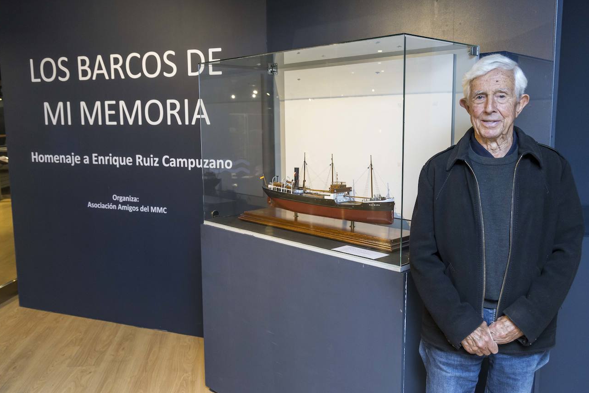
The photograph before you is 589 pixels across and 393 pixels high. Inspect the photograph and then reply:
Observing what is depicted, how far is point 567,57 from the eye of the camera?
98.8 inches

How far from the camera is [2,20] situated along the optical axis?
3950 mm

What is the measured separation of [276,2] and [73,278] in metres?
2.69

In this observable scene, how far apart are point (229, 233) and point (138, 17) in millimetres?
1907

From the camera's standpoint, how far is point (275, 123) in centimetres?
252

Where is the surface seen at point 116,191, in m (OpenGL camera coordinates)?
(-1.35, 0.04, -3.81)

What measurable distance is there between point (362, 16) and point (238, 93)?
773 millimetres

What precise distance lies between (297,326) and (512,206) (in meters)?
1.14

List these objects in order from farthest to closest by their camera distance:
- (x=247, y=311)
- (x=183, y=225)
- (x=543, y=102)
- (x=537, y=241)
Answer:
(x=183, y=225) > (x=247, y=311) > (x=543, y=102) > (x=537, y=241)

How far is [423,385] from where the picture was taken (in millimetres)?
1910

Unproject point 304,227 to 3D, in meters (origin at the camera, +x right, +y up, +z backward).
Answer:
(0.05, -0.14, -2.31)

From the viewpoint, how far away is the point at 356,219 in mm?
2150

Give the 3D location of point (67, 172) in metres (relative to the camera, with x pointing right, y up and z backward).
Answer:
(-1.78, 0.18, -3.96)

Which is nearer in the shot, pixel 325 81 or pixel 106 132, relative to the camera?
pixel 325 81

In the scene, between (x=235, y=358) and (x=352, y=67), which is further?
(x=235, y=358)

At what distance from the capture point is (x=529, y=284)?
4.86 ft

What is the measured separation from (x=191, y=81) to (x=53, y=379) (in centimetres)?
208

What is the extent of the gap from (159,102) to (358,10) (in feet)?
5.25

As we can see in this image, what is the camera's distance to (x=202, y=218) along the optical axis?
3624 mm

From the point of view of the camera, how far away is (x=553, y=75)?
6.53 feet

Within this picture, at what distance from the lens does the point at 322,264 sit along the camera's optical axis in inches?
82.1

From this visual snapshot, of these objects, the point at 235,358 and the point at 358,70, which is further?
the point at 235,358

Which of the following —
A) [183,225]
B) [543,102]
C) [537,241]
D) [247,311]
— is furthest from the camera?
[183,225]
